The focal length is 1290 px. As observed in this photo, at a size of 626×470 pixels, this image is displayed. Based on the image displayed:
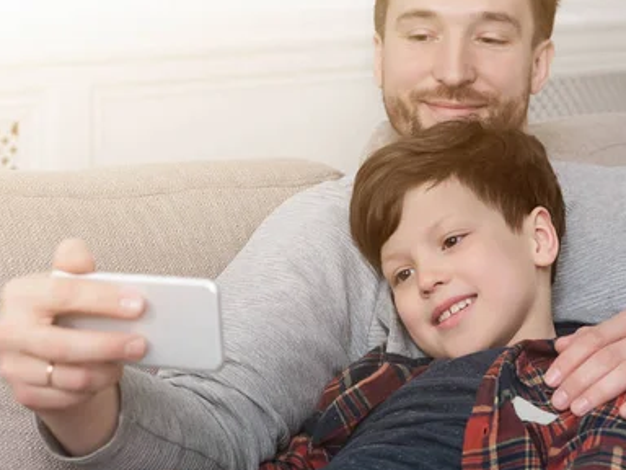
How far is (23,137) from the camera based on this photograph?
2099mm

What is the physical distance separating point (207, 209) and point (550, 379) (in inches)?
23.4

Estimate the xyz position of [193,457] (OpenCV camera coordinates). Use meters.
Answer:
(-0.12, 0.22, 1.29)

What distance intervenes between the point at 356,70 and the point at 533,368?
3.83 feet

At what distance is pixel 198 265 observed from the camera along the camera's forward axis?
1663mm

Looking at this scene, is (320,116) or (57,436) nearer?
(57,436)

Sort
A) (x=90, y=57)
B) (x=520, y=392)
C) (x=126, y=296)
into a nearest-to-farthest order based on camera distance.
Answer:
(x=126, y=296) < (x=520, y=392) < (x=90, y=57)

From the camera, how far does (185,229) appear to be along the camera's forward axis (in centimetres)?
168

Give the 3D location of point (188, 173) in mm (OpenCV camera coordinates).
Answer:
(-173, -85, 1788)

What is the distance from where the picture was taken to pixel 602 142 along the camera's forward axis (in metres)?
2.14

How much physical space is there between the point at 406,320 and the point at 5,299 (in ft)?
1.73

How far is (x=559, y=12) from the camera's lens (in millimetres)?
2668

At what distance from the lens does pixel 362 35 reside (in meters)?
2.39

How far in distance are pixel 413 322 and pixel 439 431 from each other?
0.57ft

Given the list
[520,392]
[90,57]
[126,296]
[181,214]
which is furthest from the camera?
[90,57]

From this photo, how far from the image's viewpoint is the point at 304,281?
58.7 inches

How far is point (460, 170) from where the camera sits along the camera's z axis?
1.49 m

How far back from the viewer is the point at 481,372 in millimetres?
1339

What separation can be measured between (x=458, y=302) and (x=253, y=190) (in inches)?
18.9

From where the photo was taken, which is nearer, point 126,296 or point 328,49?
point 126,296

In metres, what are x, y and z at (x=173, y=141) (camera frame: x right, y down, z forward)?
(-0.24, -0.16, 2.25)

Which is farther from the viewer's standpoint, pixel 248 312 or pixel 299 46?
pixel 299 46

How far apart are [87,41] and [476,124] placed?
2.52ft
